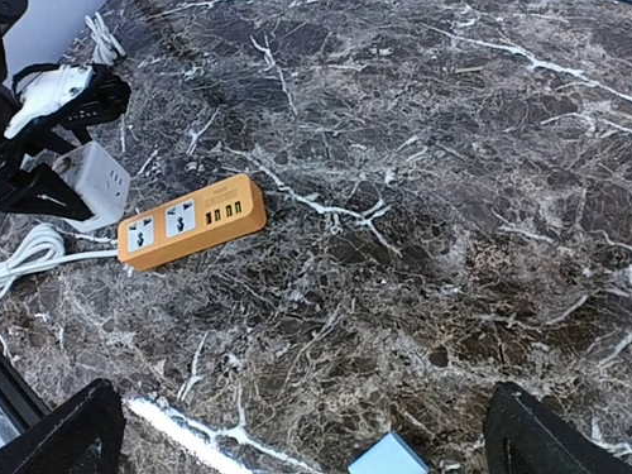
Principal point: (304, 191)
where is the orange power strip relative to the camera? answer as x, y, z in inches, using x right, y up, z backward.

-2.9, -0.7, -15.7

